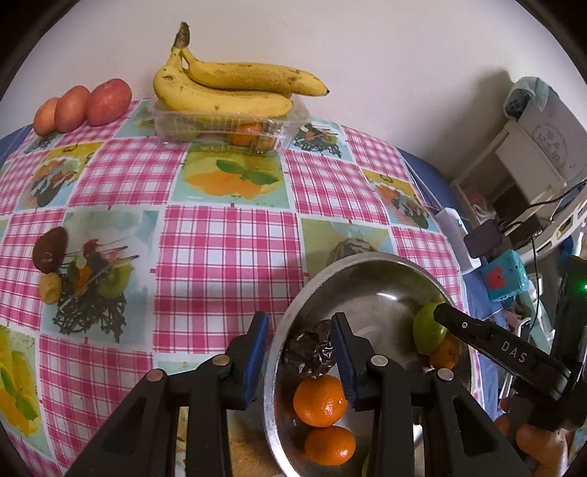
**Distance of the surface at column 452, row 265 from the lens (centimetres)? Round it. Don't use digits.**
twenty-eight centimetres

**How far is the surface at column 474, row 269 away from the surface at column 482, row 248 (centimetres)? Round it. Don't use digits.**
five centimetres

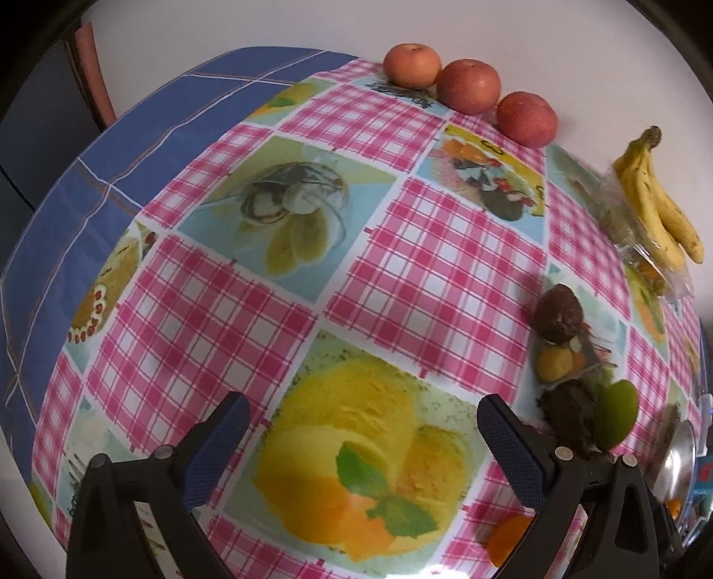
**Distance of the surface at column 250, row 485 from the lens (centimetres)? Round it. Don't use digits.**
eleven centimetres

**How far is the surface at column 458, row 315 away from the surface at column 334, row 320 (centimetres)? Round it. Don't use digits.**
seven centimetres

